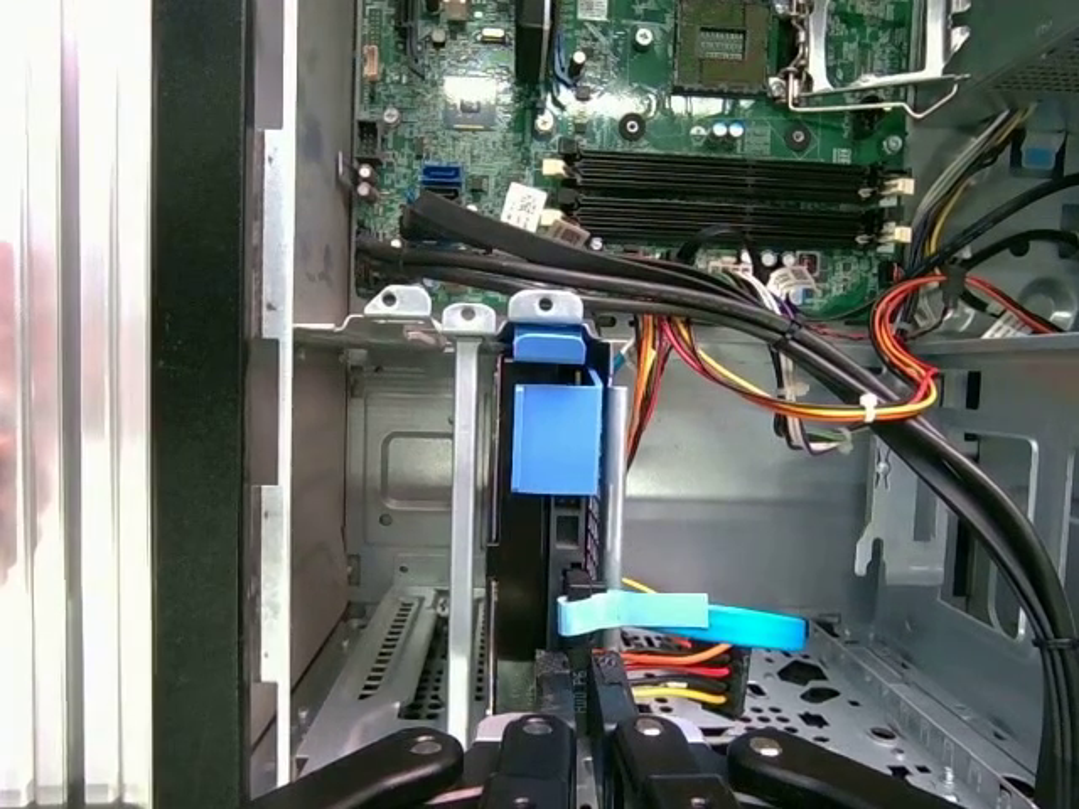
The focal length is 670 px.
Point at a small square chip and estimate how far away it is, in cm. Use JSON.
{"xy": [720, 42], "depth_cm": 29.2}
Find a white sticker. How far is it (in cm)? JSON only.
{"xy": [523, 209], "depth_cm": 23.6}
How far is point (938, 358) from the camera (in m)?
0.274
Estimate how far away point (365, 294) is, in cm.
28.9
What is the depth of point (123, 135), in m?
0.298
